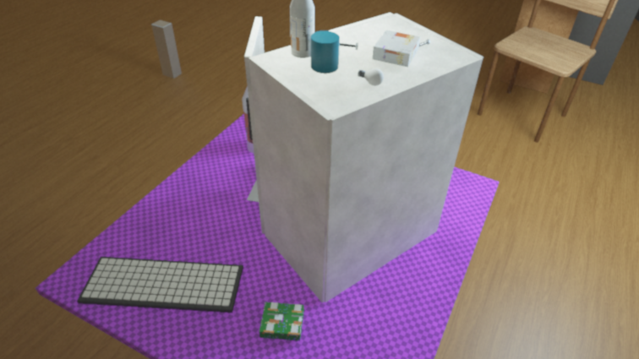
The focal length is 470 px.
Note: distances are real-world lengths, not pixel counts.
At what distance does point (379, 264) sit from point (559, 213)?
4.904 feet

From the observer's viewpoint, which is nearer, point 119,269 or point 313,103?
point 313,103

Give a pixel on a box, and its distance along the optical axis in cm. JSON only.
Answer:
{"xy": [281, 321], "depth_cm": 105.8}

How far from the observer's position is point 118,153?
2.571 metres

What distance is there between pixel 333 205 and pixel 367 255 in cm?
25.8

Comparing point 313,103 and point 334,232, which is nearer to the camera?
point 313,103

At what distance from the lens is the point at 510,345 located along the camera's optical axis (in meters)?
1.757

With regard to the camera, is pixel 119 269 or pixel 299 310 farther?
pixel 119 269

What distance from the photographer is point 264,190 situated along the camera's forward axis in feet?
3.763

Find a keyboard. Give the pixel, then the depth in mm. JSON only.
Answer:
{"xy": [162, 285], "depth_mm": 1139}

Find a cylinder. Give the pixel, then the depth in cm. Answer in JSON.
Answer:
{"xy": [324, 51], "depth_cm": 85.6}

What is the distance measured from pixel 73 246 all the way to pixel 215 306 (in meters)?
1.291

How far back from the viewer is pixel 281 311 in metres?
1.077

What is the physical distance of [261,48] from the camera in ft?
3.550

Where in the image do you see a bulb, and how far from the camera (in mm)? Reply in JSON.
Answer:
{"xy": [372, 76], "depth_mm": 835}

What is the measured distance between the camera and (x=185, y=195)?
139.0cm

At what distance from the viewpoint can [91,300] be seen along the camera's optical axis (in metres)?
1.110

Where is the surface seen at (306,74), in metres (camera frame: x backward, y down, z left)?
(-0.882, -0.196, 0.024)

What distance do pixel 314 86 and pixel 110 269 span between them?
70.7 cm

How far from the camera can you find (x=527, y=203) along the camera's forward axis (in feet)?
7.618

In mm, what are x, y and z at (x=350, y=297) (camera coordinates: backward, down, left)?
(-1136, 284, -75)
